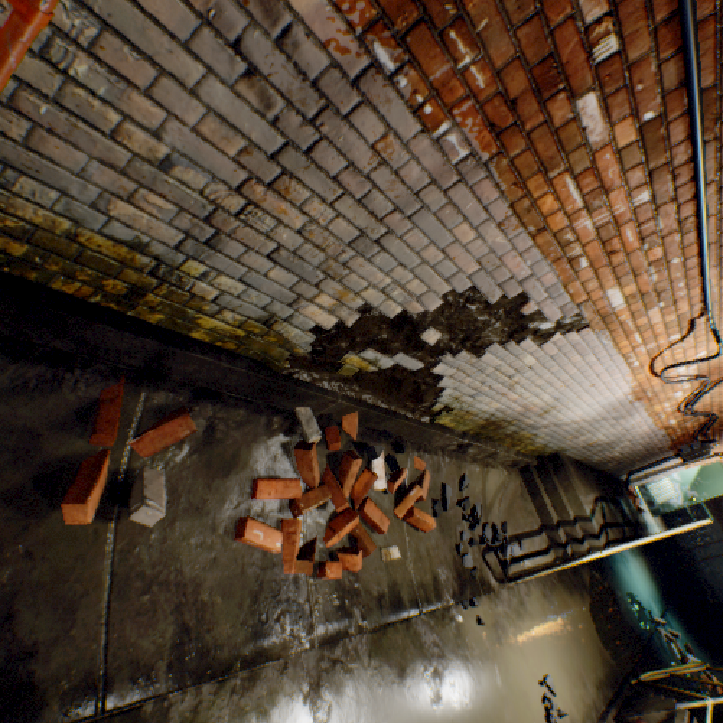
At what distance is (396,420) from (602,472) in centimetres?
735

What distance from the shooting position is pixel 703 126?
1.85 m

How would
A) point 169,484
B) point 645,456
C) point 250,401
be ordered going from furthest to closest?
point 645,456
point 250,401
point 169,484

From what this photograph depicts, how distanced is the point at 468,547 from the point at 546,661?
6.25 feet

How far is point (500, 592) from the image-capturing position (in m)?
5.27

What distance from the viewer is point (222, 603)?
2.41 m

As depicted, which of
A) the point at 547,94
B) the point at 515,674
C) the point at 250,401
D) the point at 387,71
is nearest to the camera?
the point at 387,71

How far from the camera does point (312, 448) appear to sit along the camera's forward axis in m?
3.00

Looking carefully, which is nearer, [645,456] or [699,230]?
[699,230]

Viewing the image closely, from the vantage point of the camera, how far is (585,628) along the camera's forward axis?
6906 millimetres

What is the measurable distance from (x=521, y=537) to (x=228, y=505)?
4.40 metres

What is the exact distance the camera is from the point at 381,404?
3615mm

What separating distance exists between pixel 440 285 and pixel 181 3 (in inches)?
64.1

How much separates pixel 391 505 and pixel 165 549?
2.06m

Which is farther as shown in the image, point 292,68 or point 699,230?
point 699,230

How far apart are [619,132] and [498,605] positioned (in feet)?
16.1

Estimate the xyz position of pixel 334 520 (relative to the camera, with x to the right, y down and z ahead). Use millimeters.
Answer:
(-186, 1122, 3279)

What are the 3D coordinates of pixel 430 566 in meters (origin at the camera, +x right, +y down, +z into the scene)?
(0.63, 1.83, 4.13)

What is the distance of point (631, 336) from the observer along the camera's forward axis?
368 centimetres

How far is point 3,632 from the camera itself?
1.71 m

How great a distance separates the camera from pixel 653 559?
15.5 m

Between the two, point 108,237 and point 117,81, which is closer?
point 117,81

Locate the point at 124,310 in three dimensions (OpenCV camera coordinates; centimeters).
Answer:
(-105, -23, 209)
